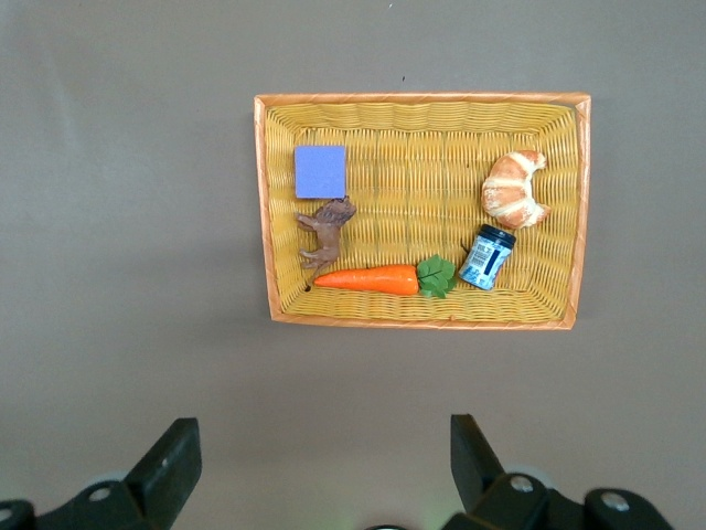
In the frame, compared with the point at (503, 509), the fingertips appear higher.
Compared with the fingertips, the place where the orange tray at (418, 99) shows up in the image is higher.
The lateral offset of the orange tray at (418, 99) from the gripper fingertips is 87 mm right.
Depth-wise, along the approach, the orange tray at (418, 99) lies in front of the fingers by 352 mm.
